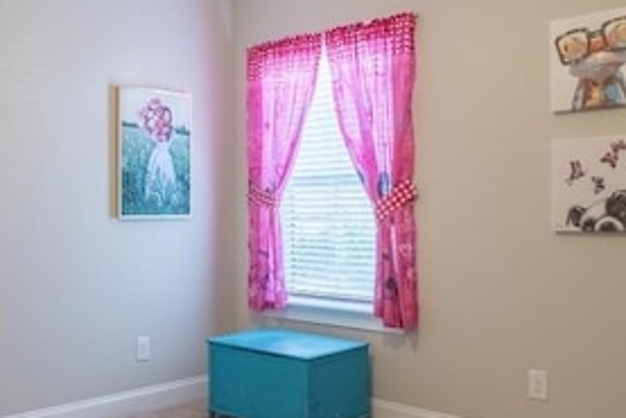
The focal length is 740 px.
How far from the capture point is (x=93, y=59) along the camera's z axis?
3.88 metres

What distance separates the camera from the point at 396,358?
392cm

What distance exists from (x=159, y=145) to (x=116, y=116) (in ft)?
1.05

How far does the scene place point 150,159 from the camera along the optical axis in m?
4.13

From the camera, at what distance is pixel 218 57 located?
456cm

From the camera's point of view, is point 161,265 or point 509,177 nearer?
point 509,177

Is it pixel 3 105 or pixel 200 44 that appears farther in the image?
pixel 200 44

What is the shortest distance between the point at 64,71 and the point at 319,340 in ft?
6.47

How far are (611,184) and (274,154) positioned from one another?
6.14 ft

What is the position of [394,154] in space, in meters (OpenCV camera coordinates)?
(0.40, -0.28, 3.87)

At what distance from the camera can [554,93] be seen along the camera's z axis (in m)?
3.39

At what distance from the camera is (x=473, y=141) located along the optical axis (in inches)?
143

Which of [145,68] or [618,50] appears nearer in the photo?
[618,50]

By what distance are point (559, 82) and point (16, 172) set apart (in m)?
2.58

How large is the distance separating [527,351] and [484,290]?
0.33m

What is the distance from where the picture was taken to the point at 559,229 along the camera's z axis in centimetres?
338

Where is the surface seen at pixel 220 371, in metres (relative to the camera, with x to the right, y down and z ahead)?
(-0.50, 0.87, 3.93)

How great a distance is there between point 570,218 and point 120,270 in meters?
2.29

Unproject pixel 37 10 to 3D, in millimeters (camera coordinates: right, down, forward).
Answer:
(-1408, -1014, 3623)

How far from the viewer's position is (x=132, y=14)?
4.07 meters

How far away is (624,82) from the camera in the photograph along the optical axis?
3201mm
